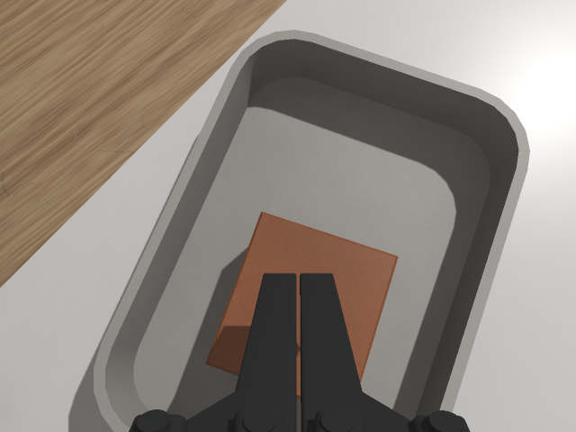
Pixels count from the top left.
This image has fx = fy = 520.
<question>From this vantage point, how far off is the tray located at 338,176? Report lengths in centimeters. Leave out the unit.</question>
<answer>17.7</answer>
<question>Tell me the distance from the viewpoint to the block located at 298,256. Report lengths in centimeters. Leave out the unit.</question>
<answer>14.6</answer>
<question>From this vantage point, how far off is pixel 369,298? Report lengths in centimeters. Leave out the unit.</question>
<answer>14.2</answer>
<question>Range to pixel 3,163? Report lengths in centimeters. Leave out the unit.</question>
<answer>18.7</answer>
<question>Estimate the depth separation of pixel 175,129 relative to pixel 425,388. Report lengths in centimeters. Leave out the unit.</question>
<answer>2.8</answer>
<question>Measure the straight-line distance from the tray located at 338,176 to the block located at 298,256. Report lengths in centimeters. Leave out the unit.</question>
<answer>4.3</answer>
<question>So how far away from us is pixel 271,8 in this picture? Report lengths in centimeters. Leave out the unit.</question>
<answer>19.8</answer>
